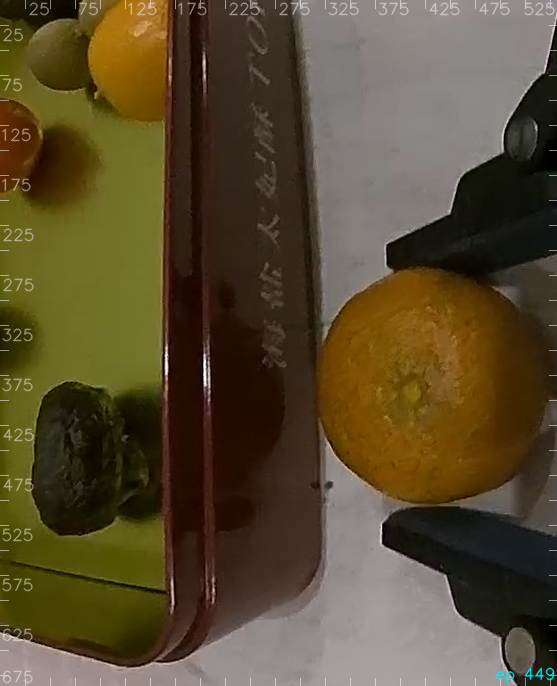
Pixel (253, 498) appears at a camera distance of 11 centimeters.
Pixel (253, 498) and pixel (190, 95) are 7 centimeters apart.
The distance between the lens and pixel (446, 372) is 9 centimeters.
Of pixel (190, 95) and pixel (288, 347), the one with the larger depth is pixel (288, 347).
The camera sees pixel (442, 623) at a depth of 12 centimeters.
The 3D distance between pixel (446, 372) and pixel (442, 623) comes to 6 centimeters.
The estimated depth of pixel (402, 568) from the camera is 12 centimeters.
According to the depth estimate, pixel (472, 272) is 11 centimeters from the camera.
